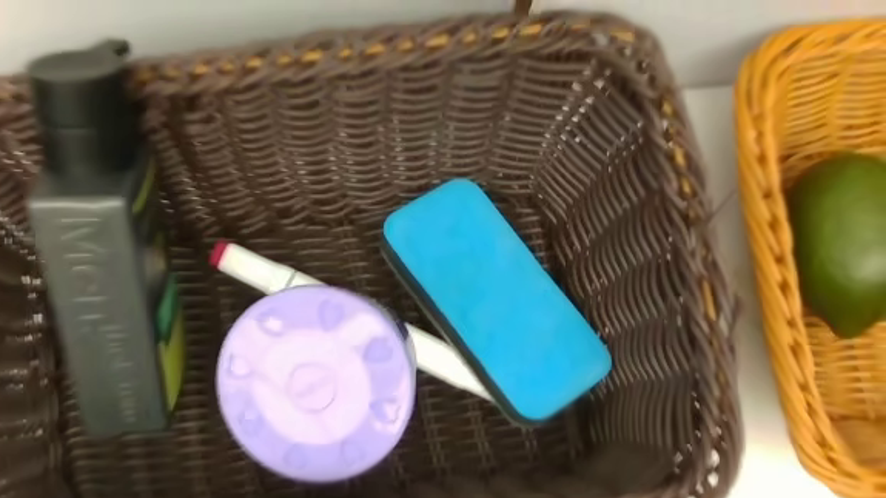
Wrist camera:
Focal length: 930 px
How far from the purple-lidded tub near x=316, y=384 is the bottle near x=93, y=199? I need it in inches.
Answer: About 4.0 inches
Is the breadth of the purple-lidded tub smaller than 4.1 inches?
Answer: Yes
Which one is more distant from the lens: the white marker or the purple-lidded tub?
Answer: The white marker
